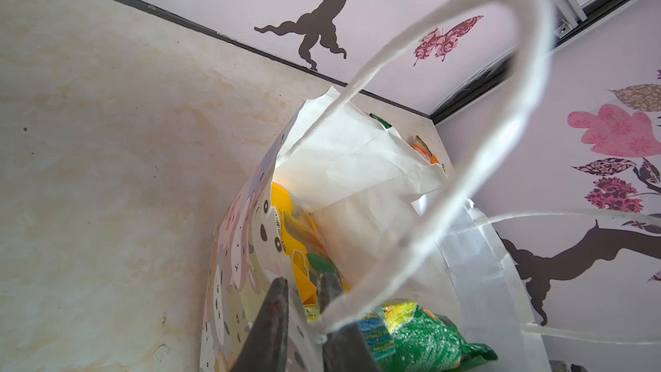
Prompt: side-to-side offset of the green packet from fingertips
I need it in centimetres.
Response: right 7.3 centimeters

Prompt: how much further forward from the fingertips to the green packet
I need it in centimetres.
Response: 3.0 centimeters

